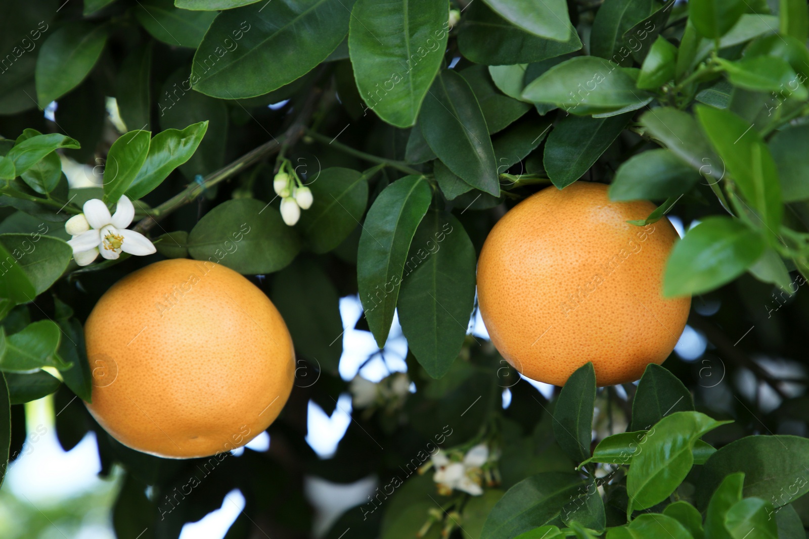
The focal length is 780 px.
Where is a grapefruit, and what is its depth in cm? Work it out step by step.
Pixel: (579, 286)
Endpoints: (489, 234), (676, 341)
Apparent size = sqrt((676 - 489)^2 + (341 - 234)^2) = 215 px
Physical size: about 10.3 cm
Distance = focal length * physical size / apparent size = 780 * 10.3 / 215 = 37.4 cm
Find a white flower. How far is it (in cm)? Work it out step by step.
Pixel: (105, 233)
Endpoints: (64, 229), (151, 242)
Apparent size = sqrt((151 - 64)^2 + (242 - 229)^2) = 88 px
Physical size: about 4.2 cm
Distance = focal length * physical size / apparent size = 780 * 4.2 / 88 = 37.2 cm
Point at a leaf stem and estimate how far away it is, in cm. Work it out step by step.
Pixel: (362, 153)
Endpoints: (306, 133), (420, 174)
Apparent size = sqrt((420 - 306)^2 + (174 - 133)^2) = 121 px
Physical size: about 7.1 cm
Distance = focal length * physical size / apparent size = 780 * 7.1 / 121 = 45.8 cm
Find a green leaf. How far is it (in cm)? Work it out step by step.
Pixel: (388, 250)
Endpoints: (376, 342), (405, 177)
Apparent size = sqrt((405 - 376)^2 + (342 - 177)^2) = 168 px
Physical size: about 8.6 cm
Distance = focal length * physical size / apparent size = 780 * 8.6 / 168 = 39.9 cm
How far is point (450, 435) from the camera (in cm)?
59.4
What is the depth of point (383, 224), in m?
0.403
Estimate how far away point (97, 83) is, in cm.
55.4
